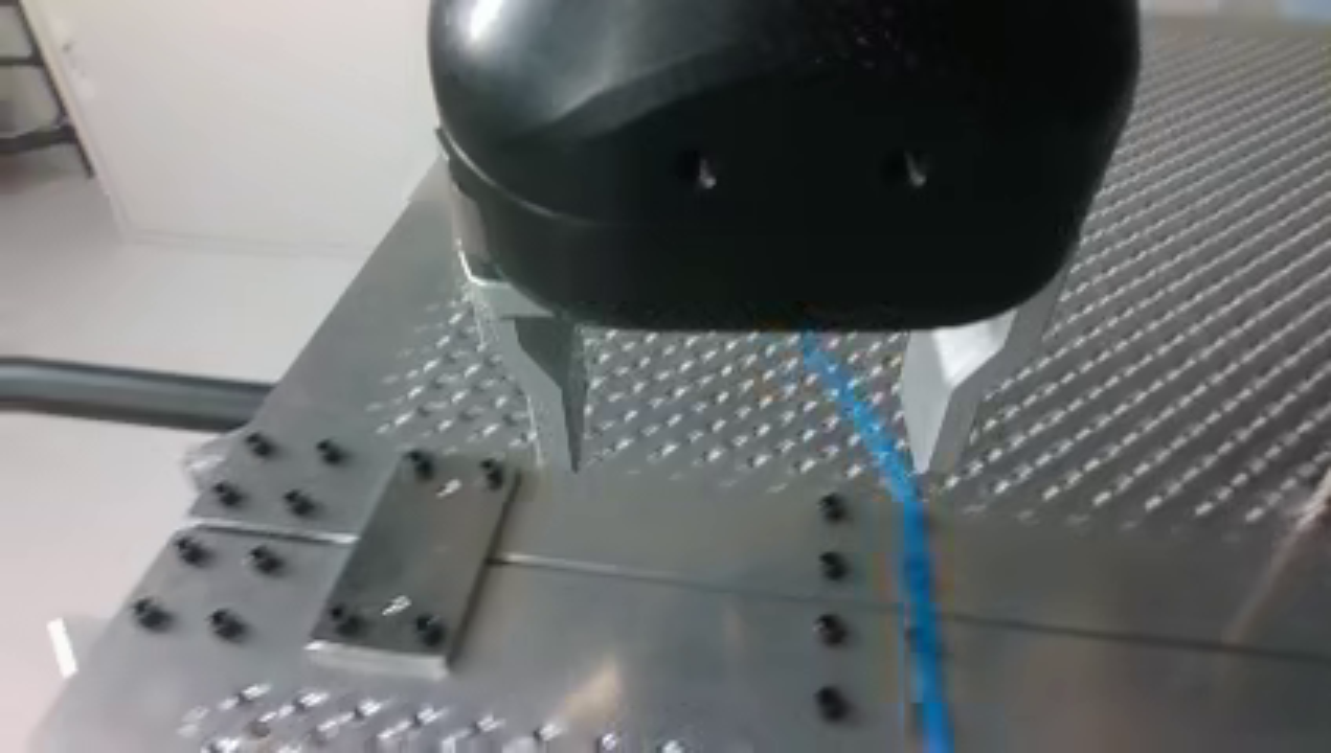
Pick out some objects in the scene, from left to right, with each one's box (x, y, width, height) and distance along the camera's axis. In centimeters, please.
1. black screw: [132, 596, 38, 35], 33.7 cm
2. black screw: [207, 609, 38, 31], 33.4 cm
3. black screw: [248, 546, 35, 28], 35.7 cm
4. metal plate: [308, 452, 210, 226], 34.6 cm
5. black screw: [330, 606, 34, 31], 33.0 cm
6. black screw: [414, 615, 32, 31], 32.7 cm
7. blue cable: [800, 333, 154, 420], 33.7 cm
8. black screw: [813, 687, 38, 35], 31.6 cm
9. black screw: [813, 615, 35, 31], 33.6 cm

